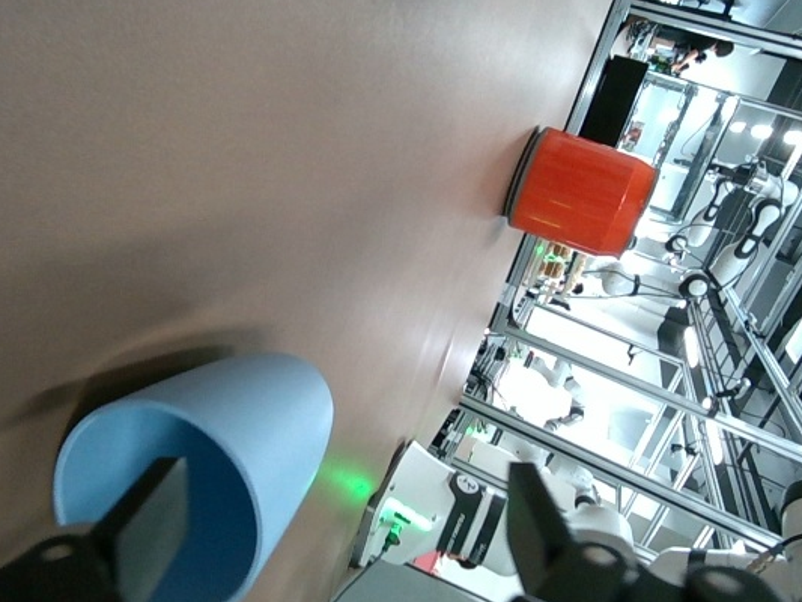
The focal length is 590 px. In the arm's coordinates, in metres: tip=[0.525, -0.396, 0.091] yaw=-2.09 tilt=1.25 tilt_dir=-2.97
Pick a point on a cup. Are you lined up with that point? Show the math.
Cup: at (206, 488)
Where the gripper would land if lowered vertically: (86, 359)
Error right in the image: about -0.006 m (as if seen from straight overhead; perspective puts the point's pixel right of the landing spot)
Error up in the image: about -0.072 m
Image right, in the arm's axes = (cos(yaw), sin(yaw)) = (cos(-2.09), sin(-2.09)) = (-0.496, -0.868)
Image up, in the arm's axes = (-sin(yaw), cos(yaw)) = (0.868, -0.496)
Move = error right * image right + error up * image up = -0.006 * (-0.496, -0.868) + (-0.072) * (0.868, -0.496) = (-0.060, 0.041) m
New position = tip + move = (0.525, -0.396) + (-0.060, 0.041) = (0.465, -0.355) m
Distance to move = sqrt((-0.060)^2 + 0.041^2) = 0.073 m
Lined up (within 0.02 m)? 0.073 >= 0.02, so no
